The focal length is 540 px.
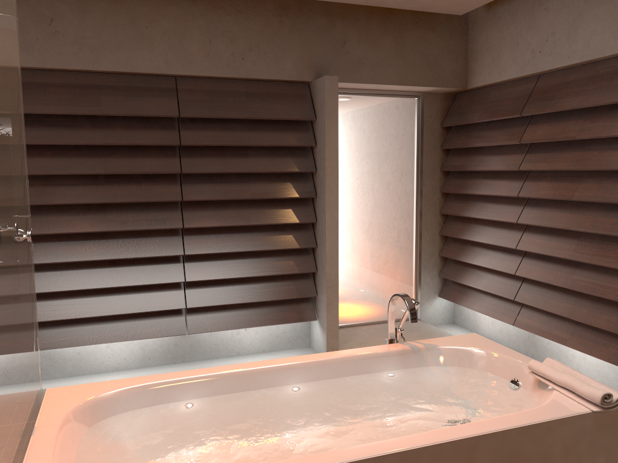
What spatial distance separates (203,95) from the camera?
373 cm

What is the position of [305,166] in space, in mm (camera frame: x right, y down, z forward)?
(-25, -485, 3962)

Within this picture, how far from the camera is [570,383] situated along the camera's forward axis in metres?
1.98

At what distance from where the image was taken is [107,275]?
11.8 ft

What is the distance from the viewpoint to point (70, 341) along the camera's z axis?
139 inches

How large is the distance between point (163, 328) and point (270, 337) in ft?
2.79

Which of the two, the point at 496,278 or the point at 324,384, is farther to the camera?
the point at 496,278

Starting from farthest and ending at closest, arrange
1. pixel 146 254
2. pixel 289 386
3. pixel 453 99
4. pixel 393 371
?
pixel 453 99, pixel 146 254, pixel 393 371, pixel 289 386

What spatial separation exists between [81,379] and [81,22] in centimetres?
237

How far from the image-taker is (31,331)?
191 centimetres

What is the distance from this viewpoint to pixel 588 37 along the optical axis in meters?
3.28

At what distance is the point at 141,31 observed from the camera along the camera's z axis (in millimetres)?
3541

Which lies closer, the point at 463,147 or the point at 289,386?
the point at 289,386

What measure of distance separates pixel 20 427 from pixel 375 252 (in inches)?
132

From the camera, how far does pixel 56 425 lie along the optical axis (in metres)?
1.78

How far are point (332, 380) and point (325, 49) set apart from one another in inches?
102

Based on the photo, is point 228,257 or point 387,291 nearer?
point 228,257

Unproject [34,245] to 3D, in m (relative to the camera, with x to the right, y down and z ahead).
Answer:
(-1.77, 0.09, 3.44)

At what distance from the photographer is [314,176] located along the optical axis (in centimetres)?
404

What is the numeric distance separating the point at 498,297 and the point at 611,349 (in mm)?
1067

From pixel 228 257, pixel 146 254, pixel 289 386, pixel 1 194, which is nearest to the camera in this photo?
pixel 1 194

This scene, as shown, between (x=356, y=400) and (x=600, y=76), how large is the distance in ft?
8.19

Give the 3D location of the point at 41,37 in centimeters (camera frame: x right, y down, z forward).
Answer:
(-167, -122, 335)
